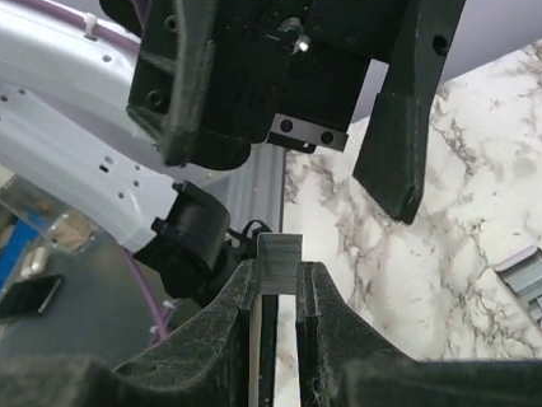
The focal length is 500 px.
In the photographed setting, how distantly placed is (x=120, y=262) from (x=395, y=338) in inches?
18.69

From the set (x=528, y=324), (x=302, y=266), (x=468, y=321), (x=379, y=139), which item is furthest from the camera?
(x=468, y=321)

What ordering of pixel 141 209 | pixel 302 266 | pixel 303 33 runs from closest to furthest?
1. pixel 302 266
2. pixel 303 33
3. pixel 141 209

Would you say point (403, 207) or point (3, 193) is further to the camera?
point (3, 193)

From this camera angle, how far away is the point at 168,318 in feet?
1.973

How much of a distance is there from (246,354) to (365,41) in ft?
0.556

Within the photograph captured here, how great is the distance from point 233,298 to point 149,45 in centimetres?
12.8

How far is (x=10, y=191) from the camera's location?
0.796 meters

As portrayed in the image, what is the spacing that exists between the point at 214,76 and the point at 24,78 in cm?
20.2

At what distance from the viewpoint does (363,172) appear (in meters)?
0.202

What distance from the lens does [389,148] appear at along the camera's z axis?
0.590 feet

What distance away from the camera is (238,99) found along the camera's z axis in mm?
219

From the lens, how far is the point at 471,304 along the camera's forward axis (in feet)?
1.312

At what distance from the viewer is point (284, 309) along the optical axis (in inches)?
20.24

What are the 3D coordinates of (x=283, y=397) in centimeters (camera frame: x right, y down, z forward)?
(1.1, 17.2, 44.2)

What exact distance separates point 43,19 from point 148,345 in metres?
0.379

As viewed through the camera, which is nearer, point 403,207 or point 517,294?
point 403,207

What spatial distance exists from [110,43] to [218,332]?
300 millimetres

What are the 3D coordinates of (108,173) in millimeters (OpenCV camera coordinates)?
(-138, -25, 437)

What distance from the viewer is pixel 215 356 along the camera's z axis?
0.260 ft

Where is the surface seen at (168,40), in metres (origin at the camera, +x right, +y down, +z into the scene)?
(-0.040, -0.064, 0.199)

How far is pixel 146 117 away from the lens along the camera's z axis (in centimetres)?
19.2

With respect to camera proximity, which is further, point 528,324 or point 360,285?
point 360,285
